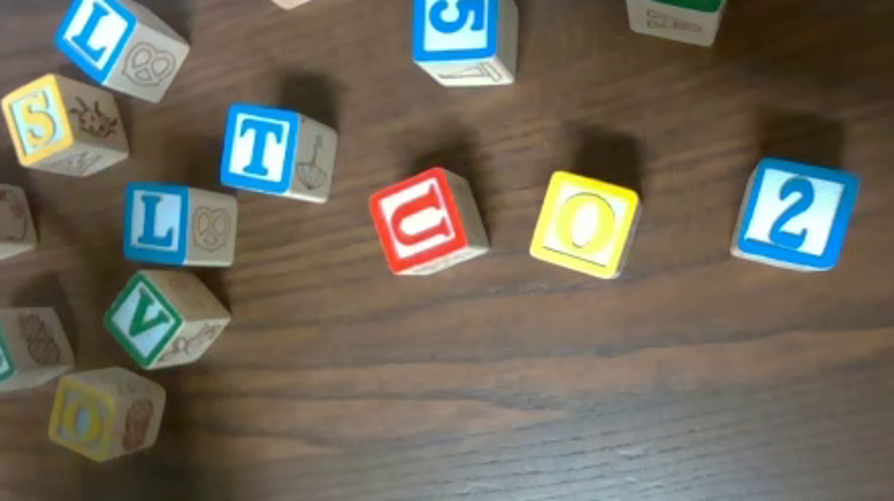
Report the point-to-point distance between the yellow-topped cube at (59,112) and the yellow block at (589,209). Answer: 8.6 inches
Give me the range from the camera to the yellow-topped cube at (59,112). Answer: 10.3 inches
need width of the yellow block at (589,209) Answer: 1.2 inches
